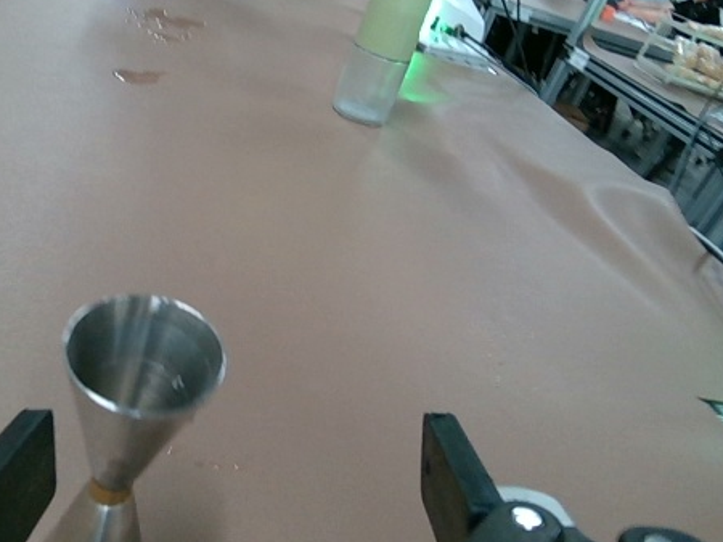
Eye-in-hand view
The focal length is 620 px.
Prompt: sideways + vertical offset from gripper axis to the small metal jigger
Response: left 0.033 m and up 0.007 m

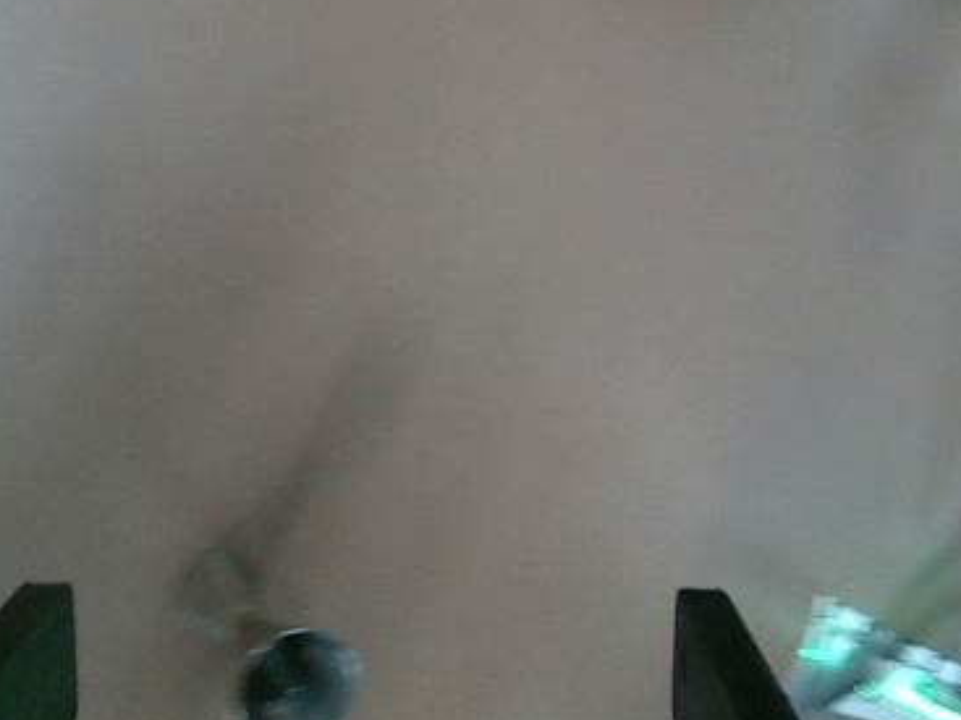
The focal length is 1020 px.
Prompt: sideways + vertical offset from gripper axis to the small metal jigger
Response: left 0.045 m and down 0.128 m

